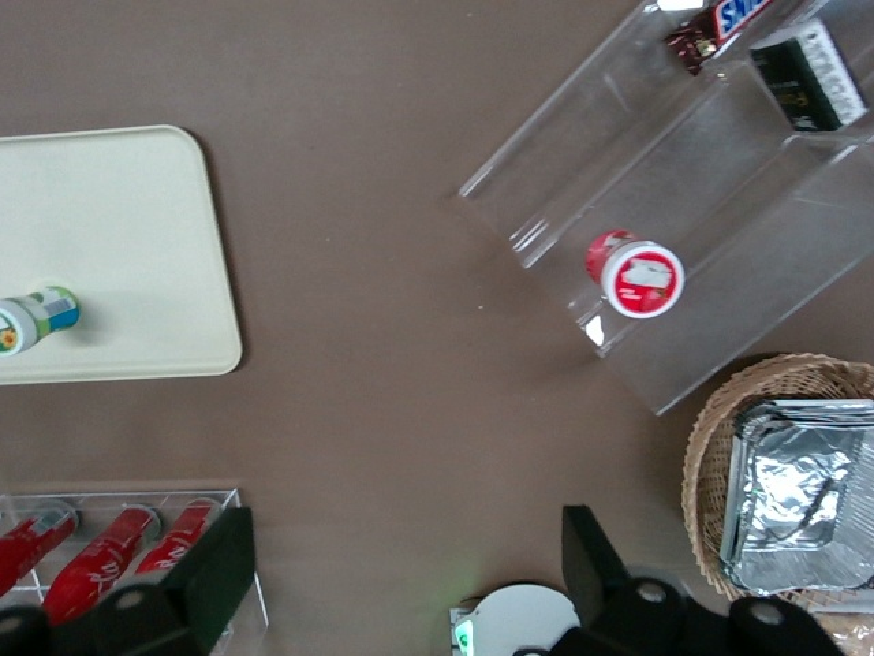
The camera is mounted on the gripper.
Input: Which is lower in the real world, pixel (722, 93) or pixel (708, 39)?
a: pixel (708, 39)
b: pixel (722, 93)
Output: b
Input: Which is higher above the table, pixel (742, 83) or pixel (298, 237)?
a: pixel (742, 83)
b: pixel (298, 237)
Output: a
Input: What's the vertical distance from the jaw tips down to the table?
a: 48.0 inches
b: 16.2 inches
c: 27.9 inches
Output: b
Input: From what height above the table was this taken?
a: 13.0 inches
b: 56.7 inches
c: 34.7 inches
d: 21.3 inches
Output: d
